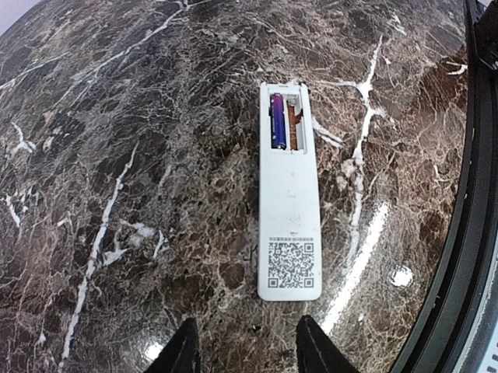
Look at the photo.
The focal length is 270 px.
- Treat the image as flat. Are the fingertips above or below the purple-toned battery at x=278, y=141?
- Below.
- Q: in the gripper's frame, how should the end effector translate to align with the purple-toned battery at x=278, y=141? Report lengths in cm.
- 2.0 cm to the right and 4.5 cm up.
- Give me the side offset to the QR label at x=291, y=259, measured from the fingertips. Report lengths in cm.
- 2.4 cm to the right.
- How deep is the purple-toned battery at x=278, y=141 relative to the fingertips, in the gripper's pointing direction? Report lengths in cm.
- 10.3 cm.
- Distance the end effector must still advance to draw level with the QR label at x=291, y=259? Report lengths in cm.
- 5.0 cm.
